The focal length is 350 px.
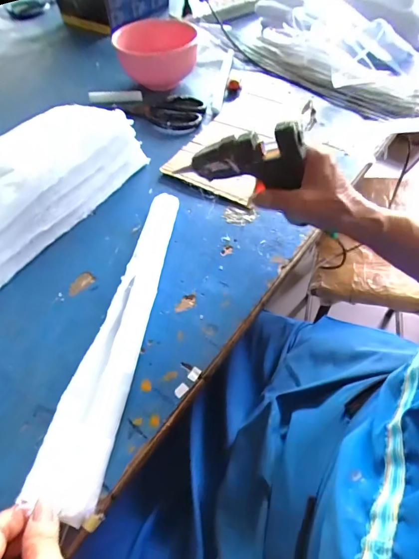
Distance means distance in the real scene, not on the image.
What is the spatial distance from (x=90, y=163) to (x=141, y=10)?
0.659 m

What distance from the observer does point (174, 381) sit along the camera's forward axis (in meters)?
0.318

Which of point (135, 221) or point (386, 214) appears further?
point (135, 221)

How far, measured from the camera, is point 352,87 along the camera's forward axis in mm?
589

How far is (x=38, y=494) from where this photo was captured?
243 millimetres

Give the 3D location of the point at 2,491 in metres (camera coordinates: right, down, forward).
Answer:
(-0.161, 0.164, 0.270)

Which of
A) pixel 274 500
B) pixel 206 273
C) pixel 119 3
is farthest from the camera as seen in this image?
pixel 119 3

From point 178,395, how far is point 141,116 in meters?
0.485

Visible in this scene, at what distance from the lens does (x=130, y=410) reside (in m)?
0.303

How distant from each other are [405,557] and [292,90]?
2.168 feet

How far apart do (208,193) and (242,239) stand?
91mm

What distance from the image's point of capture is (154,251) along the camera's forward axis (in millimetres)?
393

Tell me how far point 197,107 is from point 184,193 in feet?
0.684

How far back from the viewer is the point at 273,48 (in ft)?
2.271

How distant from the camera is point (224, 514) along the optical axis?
0.320 meters

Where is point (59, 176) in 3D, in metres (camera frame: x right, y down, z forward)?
(-0.175, -0.120, 0.408)

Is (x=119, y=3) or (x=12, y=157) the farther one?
(x=119, y=3)

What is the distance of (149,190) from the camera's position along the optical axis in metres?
0.473

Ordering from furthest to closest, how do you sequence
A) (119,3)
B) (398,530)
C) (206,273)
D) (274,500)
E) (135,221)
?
(119,3), (135,221), (206,273), (274,500), (398,530)

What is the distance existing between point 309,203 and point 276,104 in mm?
350

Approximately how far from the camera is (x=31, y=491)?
0.241 metres

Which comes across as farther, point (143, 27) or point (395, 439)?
point (143, 27)

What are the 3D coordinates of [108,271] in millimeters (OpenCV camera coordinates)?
(-116, -9, 399)
